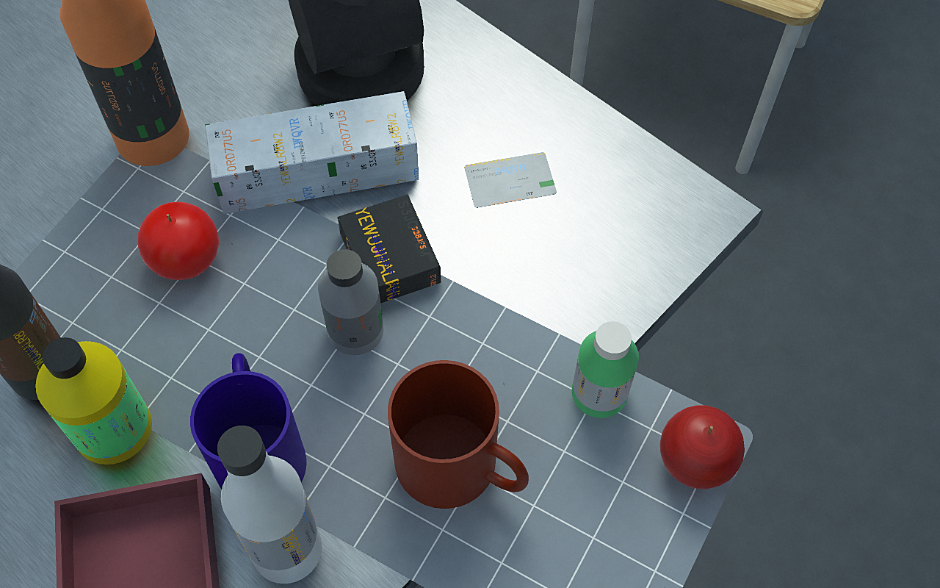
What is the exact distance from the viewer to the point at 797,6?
1.907 metres

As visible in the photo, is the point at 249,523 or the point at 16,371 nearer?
the point at 249,523

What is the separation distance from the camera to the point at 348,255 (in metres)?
0.955

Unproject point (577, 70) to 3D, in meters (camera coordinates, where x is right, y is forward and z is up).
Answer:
(0.219, 2.268, 0.454)

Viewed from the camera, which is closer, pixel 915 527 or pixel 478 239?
pixel 478 239

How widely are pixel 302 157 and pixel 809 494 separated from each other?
1.258 meters

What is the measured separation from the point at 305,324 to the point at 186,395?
0.417 feet

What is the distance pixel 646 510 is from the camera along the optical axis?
3.179 ft

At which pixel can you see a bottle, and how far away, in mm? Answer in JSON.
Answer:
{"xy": [605, 370], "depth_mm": 941}

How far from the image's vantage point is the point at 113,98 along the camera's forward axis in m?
1.055

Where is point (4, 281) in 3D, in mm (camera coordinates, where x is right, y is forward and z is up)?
(-372, 894, 10)

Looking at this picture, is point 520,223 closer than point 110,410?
No

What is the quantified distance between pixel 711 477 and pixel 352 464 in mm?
311

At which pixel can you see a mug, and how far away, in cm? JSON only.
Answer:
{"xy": [448, 428], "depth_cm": 100.1}

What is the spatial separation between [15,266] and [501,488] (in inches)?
20.70

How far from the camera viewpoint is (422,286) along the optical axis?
1.072 meters

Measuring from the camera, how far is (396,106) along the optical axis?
43.63 inches

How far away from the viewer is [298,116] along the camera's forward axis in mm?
1101

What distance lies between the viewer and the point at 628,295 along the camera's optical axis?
107.6cm
